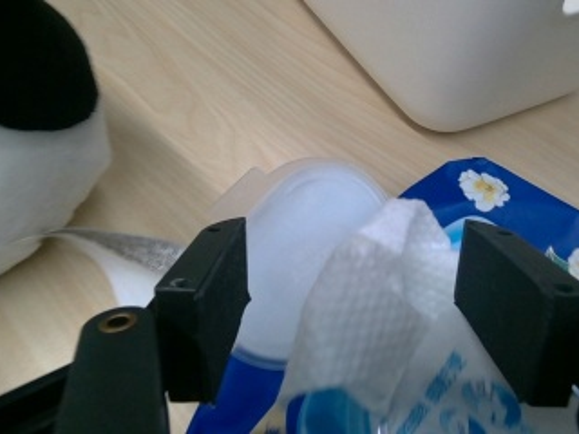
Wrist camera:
Input: How far back from the lens is point (275,56)? Measure in m.
Output: 0.296 metres
Input: From the camera's point of view, is point (578,371) or point (433,160) farther away?
Output: point (433,160)
Input: Estimate depth: point (230,304). Measure in m.
Output: 0.088 metres
Input: Tell me how far into the scene point (170,315) sits, measured from the camera. Measure in m.
Output: 0.070 metres
Input: Please compute the straight-line distance between point (230,304) and point (578,371). Measure in m.
Output: 0.068 metres
Input: How much is the distance from point (170,315) to point (433,160)? Measure in m.
Output: 0.216 metres
Input: Give the depth of point (377,44) relative to the camera. Measure in m.
Output: 0.256 metres
Input: What distance separates point (275,56) from point (455,393)? Measure in m.
Output: 0.261 metres
